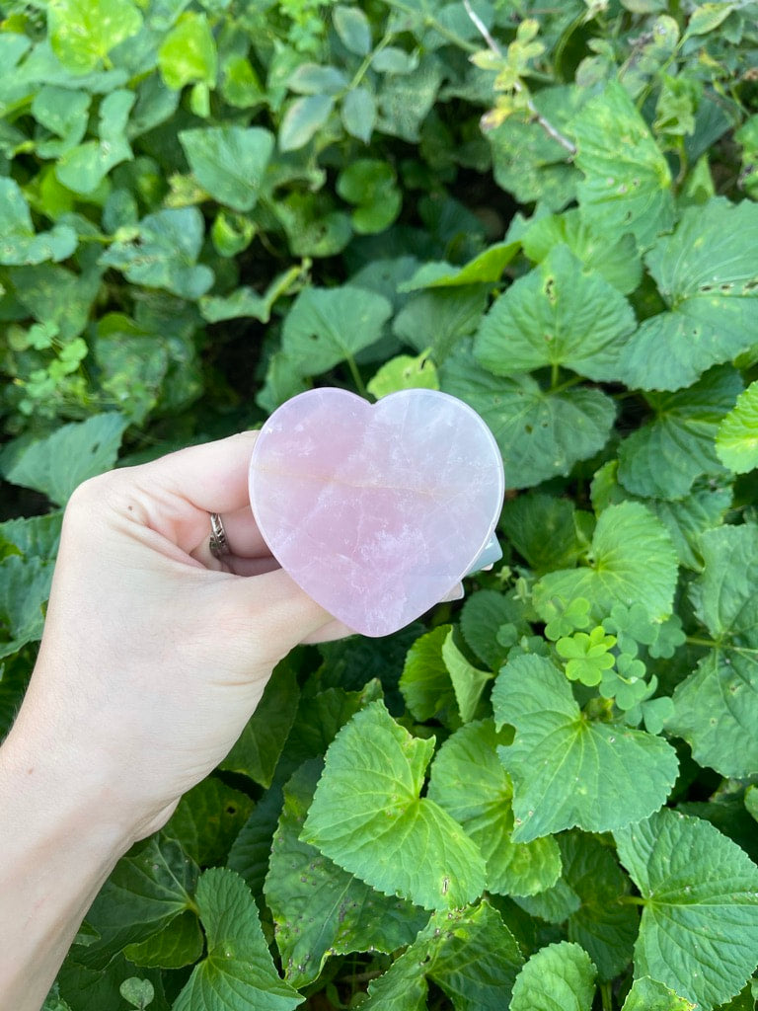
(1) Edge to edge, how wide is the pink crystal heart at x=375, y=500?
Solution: Around 6.9cm, I'd say.
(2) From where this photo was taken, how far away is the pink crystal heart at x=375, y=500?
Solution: Its depth is about 31.2cm.
